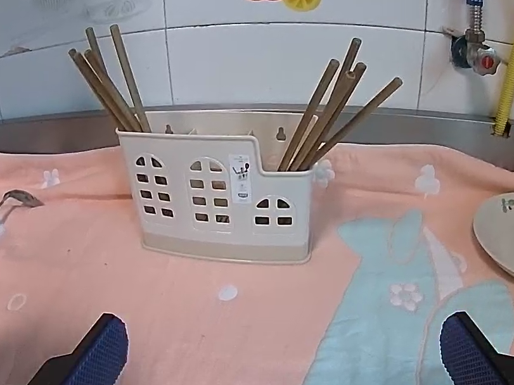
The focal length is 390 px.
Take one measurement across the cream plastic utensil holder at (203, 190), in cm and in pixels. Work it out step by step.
Real size ≈ 15.6 cm
Edge pixels: (215, 110), (215, 259)
Size in pixels = 259 - 110 = 149 px
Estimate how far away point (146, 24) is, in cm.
44.9
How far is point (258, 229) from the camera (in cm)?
38.8
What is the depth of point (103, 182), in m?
0.51
